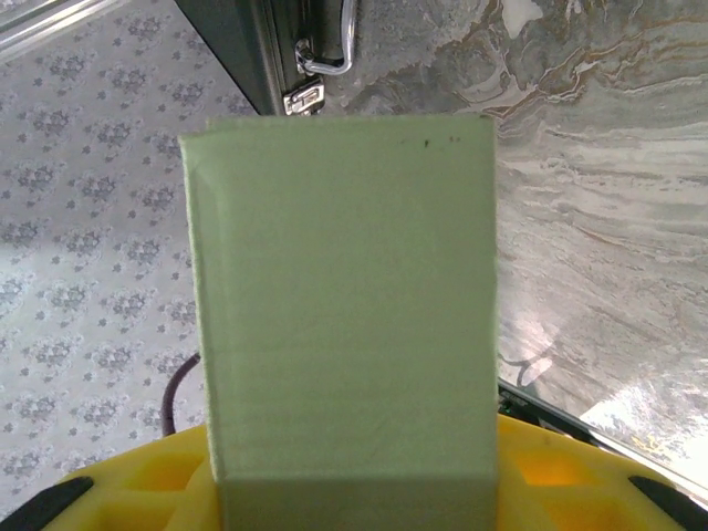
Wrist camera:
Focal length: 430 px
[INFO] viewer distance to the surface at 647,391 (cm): 26
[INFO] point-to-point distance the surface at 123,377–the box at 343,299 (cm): 74
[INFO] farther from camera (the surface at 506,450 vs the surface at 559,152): surface at 559,152
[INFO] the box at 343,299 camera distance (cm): 6
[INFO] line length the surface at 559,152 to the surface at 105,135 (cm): 68
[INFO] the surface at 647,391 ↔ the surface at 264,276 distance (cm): 28
